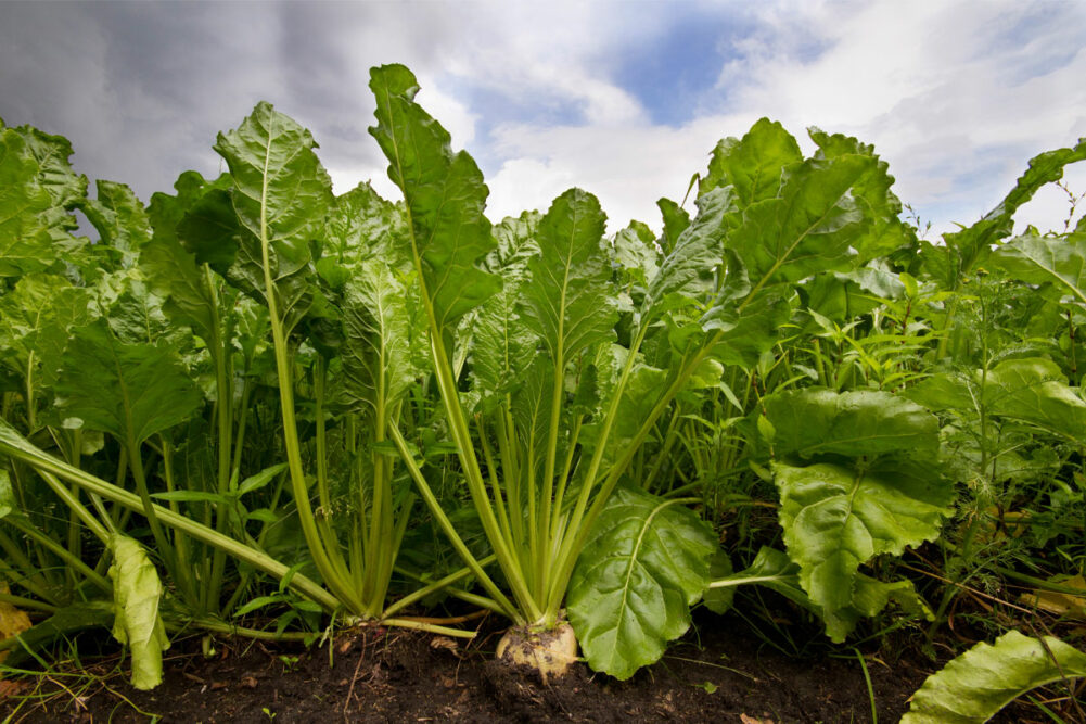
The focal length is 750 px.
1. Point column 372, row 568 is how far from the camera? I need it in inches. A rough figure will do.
Approximately 37 in.
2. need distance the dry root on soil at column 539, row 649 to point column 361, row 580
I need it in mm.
Approximately 254 mm.
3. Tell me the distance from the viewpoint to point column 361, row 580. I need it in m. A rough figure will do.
Approximately 0.96 m.
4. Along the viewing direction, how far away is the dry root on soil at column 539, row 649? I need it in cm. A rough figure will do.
Approximately 86 cm.
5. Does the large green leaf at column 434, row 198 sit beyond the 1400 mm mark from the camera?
No.
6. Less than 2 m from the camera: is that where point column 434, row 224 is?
Yes.
